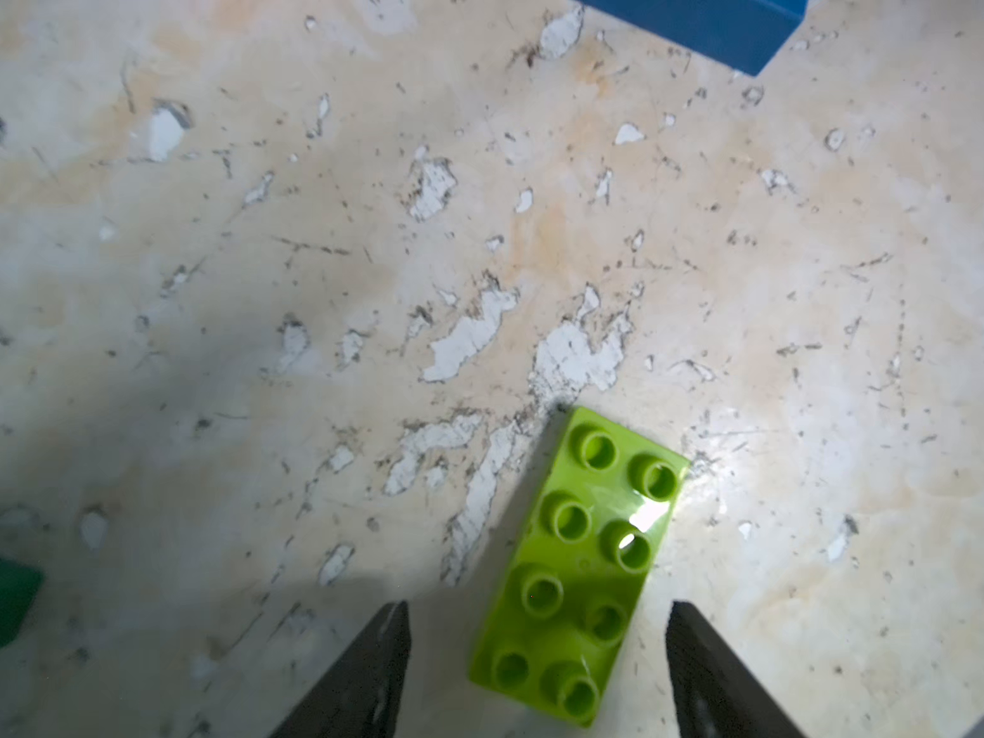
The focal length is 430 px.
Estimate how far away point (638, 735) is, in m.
0.107
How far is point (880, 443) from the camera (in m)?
0.122
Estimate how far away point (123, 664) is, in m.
0.095
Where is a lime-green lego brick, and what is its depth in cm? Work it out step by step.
Position in the image: (555, 629)
Endpoints: (520, 542), (641, 590)
Size in the image = √((641 − 520)² + (590 − 542)²) = 130 px
True size ≈ 3.0 cm
Distance = focal length × true size / size in the image = 430 × 3.0 / 130 = 9.9 cm
